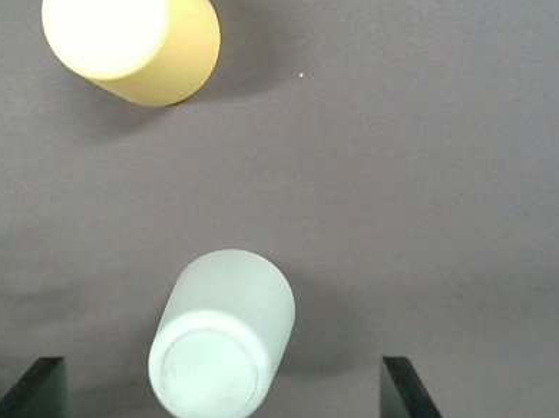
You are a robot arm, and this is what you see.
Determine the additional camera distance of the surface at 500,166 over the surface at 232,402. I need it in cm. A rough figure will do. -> 7cm
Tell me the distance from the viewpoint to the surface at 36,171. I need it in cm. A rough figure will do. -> 32cm
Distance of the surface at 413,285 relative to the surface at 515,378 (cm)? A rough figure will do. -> 8cm
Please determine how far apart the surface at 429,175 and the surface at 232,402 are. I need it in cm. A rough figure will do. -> 17cm
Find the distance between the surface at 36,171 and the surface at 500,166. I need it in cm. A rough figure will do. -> 27cm
